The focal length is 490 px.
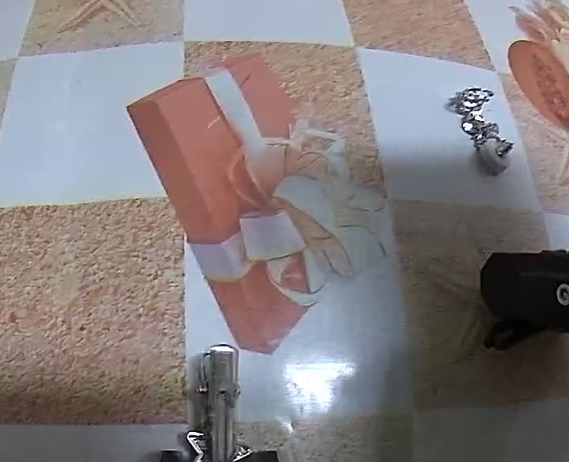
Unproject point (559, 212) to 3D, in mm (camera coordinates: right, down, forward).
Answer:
(106, -12, 168)

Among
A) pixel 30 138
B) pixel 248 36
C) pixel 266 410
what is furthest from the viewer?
pixel 248 36

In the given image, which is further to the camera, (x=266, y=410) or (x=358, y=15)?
(x=358, y=15)

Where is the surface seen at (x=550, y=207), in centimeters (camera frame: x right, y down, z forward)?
(10.1, -1.4, 16.7)

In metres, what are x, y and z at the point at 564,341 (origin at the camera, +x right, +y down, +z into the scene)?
(0.099, 0.032, 0.147)

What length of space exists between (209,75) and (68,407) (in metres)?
0.118

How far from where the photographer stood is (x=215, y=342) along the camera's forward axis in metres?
0.129

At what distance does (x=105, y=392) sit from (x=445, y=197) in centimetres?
12.3

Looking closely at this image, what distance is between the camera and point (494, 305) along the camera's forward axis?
136 millimetres

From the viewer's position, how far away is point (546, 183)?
17.2 cm

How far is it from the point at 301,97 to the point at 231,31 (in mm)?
40

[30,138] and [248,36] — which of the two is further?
[248,36]

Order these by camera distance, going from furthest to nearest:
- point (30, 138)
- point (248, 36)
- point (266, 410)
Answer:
point (248, 36)
point (30, 138)
point (266, 410)

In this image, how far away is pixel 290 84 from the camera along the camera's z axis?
16.8 centimetres

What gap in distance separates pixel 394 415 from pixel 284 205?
0.070 meters

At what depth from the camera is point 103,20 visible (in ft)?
0.562

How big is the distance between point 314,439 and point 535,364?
79 mm

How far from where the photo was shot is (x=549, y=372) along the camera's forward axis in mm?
142

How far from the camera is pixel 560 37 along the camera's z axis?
8.51 inches

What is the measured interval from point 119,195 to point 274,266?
52 mm

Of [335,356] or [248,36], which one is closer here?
[335,356]

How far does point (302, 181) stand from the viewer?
0.153 m

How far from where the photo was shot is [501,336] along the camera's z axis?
14.1 cm
